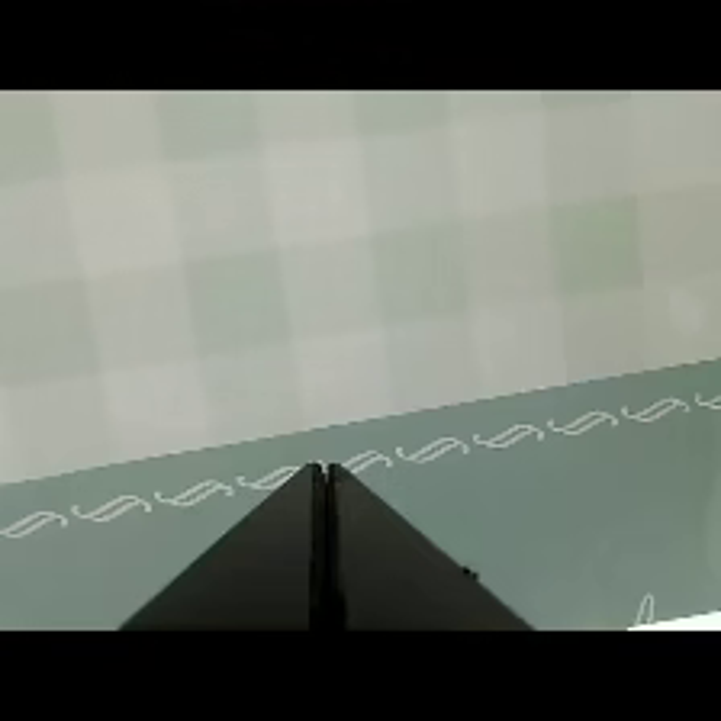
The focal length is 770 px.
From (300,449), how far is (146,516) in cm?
7.2

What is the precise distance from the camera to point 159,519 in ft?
1.090

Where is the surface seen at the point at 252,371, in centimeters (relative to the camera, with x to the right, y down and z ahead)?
(-3.5, 0.0, 32.7)

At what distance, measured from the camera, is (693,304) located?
1.140 feet

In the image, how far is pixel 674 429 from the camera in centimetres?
35.6

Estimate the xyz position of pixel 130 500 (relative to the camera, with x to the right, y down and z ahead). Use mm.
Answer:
(-88, 54, 329)

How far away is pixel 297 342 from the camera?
0.328 metres

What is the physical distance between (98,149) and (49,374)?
9.3 cm

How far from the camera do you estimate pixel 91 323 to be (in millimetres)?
315

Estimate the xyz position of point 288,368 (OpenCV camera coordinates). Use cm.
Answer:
(-2.0, -0.2, 32.9)

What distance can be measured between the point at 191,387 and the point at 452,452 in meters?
0.117

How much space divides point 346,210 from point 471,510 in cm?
14.4

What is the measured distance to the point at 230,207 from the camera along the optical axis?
12.39 inches

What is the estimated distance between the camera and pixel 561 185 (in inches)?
13.04

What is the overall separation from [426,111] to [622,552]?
0.219m

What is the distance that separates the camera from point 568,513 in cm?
35.5

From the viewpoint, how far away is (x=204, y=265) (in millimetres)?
317

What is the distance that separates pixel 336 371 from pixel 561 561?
0.457 ft
